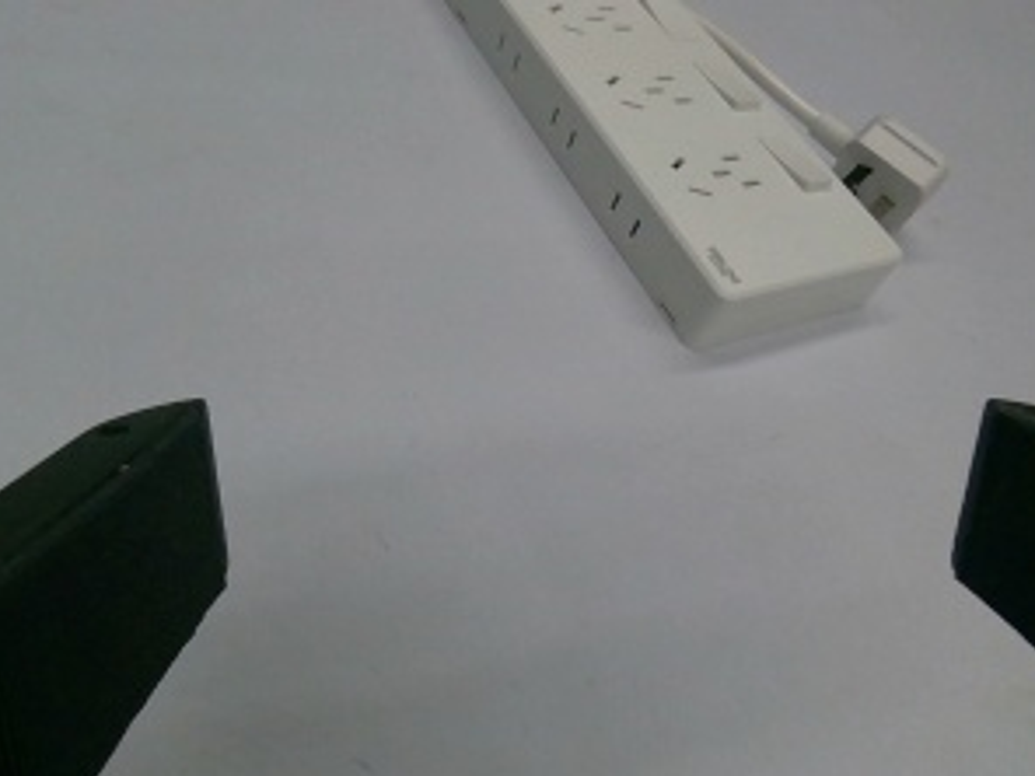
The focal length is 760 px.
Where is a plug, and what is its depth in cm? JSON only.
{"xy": [889, 166], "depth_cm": 27.8}
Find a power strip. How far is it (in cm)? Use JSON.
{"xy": [757, 253], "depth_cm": 23.4}
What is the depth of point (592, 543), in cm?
19.0
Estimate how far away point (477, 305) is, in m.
0.22
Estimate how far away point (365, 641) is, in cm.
16.2
